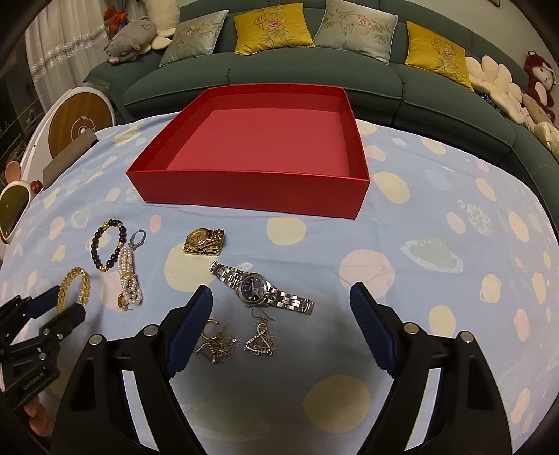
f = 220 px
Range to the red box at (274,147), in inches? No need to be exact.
11 in
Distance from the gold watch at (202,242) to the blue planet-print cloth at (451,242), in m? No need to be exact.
0.24 m
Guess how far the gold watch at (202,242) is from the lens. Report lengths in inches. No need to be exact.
7 in
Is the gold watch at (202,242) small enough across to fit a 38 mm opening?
yes
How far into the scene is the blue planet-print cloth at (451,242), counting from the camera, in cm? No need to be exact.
17 cm
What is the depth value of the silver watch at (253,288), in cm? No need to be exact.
15 cm
